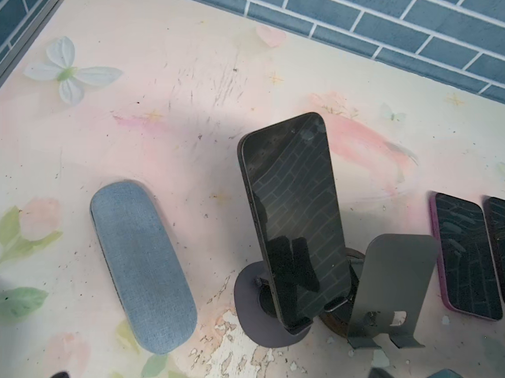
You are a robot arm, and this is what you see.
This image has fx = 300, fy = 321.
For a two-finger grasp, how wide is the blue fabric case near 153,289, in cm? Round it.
I'd estimate 6 centimeters.

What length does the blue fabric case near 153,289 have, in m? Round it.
It's about 0.16 meters long.

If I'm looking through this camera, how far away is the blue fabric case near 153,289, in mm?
The depth is 264 millimeters.

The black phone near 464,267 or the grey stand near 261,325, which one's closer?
The grey stand is in front.

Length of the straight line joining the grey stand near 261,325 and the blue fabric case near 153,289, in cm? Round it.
I get 12 centimeters.

